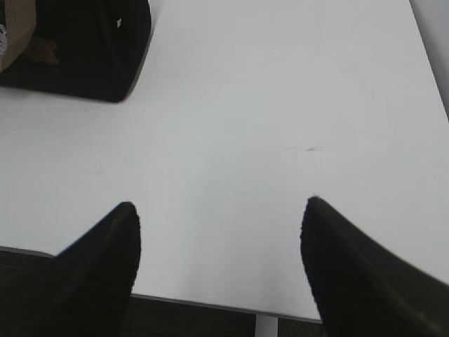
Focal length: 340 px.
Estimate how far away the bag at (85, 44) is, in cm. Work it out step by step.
Actual span ~ 13.6 cm
Opposite edges: (32, 36), (146, 54)
Apparent span = sqrt((146 - 32)**2 + (54 - 36)**2) = 115 px
Depth = focal length * actual span / apparent span = 340 * 13.6 / 115 = 40.2 cm
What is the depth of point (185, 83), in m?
0.446
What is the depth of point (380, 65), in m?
0.488
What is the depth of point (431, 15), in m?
0.553
